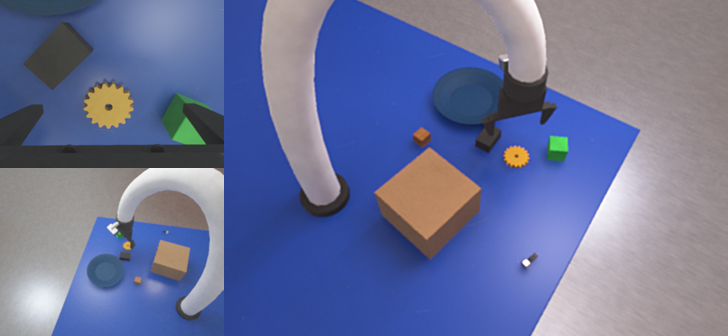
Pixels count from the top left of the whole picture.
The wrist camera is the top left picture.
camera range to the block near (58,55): 5.7 in
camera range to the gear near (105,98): 6.9 in
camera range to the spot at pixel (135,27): 6.3 in
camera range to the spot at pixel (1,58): 6.7 in
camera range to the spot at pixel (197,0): 6.0 in
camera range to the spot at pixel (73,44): 5.6 in
